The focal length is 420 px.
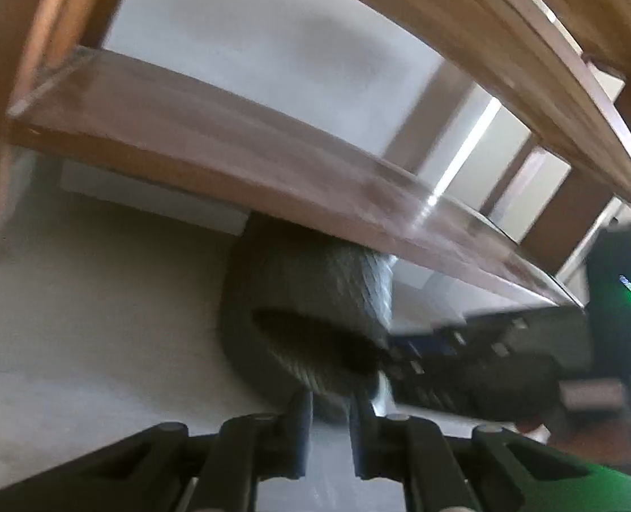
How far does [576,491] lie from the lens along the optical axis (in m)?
0.056

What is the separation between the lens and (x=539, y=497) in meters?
0.057

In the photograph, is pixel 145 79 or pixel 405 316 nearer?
pixel 145 79

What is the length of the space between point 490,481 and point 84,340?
20.9 cm

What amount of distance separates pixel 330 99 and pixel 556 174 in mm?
382

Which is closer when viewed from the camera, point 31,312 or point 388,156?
point 31,312

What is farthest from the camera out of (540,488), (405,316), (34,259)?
(405,316)

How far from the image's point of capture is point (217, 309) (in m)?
0.288

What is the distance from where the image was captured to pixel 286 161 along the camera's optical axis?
310 millimetres

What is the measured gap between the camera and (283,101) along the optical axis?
1.865 feet

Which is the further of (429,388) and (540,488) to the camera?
(429,388)

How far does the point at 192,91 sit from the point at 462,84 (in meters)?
0.443

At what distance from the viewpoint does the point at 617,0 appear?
0.345 meters

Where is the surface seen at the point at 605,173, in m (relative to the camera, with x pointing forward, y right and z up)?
(0.487, 0.404, 0.129)

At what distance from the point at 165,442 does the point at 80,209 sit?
10.97 inches

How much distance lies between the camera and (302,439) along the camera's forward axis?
0.101 m

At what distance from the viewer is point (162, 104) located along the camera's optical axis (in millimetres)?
288

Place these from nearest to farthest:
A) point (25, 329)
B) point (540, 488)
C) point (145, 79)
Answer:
point (540, 488), point (25, 329), point (145, 79)

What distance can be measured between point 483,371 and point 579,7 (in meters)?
0.558

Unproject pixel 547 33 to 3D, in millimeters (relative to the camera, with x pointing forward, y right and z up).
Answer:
(238, 160, 165)

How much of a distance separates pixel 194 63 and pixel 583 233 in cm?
59.1

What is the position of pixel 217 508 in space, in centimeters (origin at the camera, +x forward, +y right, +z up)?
(5.9, -1.7, -4.1)

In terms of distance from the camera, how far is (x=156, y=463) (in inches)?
2.80
